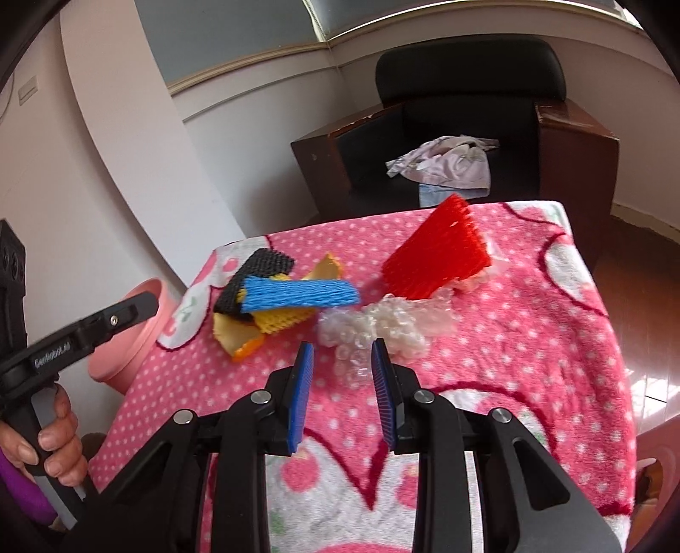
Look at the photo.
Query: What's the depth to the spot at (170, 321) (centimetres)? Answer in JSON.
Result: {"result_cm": 31.6}
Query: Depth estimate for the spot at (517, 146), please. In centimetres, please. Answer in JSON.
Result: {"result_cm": 66.9}
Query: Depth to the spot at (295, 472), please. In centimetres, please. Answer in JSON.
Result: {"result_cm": 14.3}
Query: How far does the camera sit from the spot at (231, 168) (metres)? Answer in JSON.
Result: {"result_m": 0.986}
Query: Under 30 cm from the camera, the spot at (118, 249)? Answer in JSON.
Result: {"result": false}
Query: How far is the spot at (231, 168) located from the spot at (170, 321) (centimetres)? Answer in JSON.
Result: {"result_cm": 89.1}
